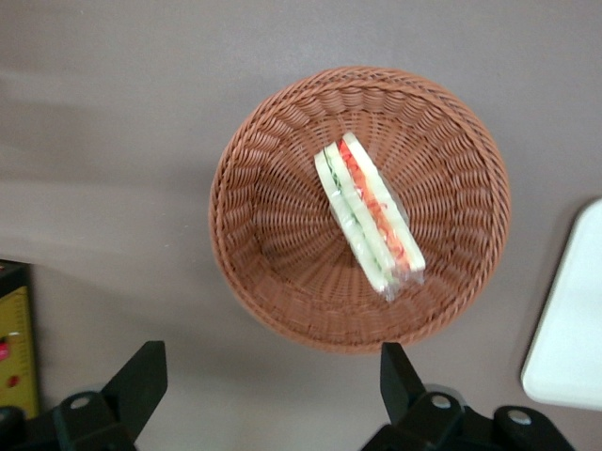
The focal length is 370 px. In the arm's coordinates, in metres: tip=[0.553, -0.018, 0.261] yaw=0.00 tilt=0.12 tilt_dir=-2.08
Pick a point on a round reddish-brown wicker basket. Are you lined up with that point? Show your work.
Round reddish-brown wicker basket: at (292, 225)
Going straight down, the gripper lands at: (304, 218)
Offset right in the picture ≈ -0.013 m
Offset up in the picture ≈ -0.010 m
Picture right, in the arm's axes = (cos(yaw), sin(yaw)) = (cos(0.00), sin(0.00)) = (1.000, 0.000)
Picture up, in the arm's axes = (-sin(yaw), cos(yaw)) = (0.000, 1.000)
Move = offset right × picture right + offset up × picture up = -0.013 × (1.000, 0.000) + (-0.010) × (0.000, 1.000) = (-0.013, -0.010) m
Goal = tip + move = (0.553, -0.018) + (-0.013, -0.010) = (0.540, -0.028) m
Length of the move = √((-0.013)² + (-0.010)²) = 0.016 m
Lined up (within 0.02 m)? 0.016 < 0.02, so yes
